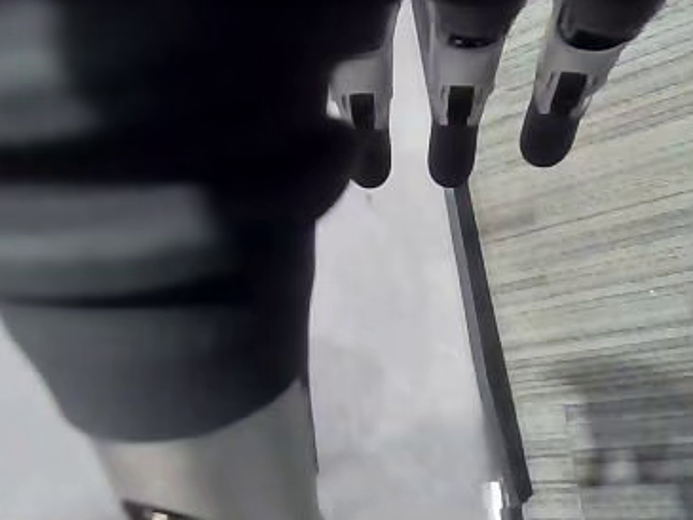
Is the point at <293, 482> less than 1.4 inches away from where the picture was taken? Return a boolean.
False
Which is nearest the camera out of the point at <652, 112> and the point at <583, 76>?
Should be the point at <583, 76>.
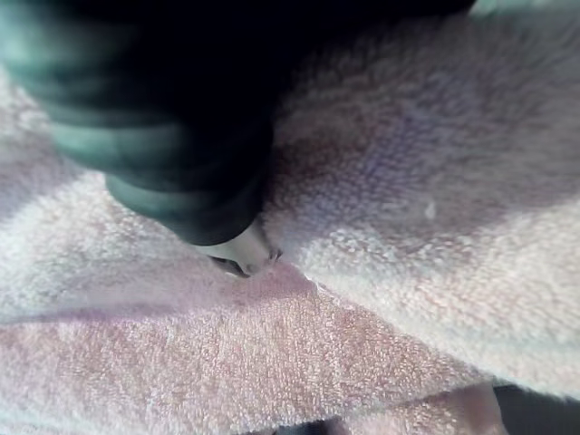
Is the point at <198, 205> less than 4 inches away from where the picture was taken? Return a boolean.
True
Which is nearest the camera out of the point at <23, 386> and the point at <291, 165>?
Should be the point at <291, 165>.
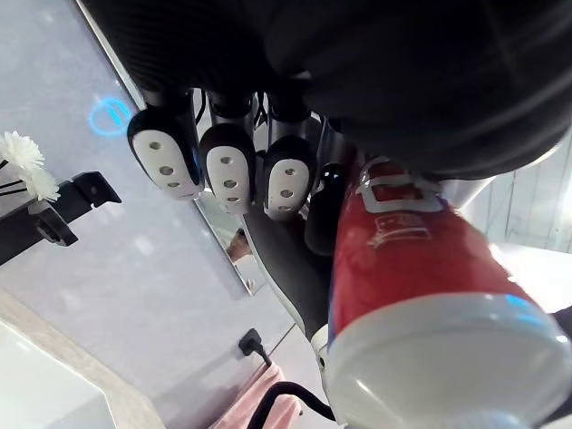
Is the point at <135, 145> less than 8 inches away from where the picture was taken? Return a boolean.
True
Which is nearest the camera out of the point at <279, 322> and the point at <518, 137>?
Should be the point at <518, 137>.
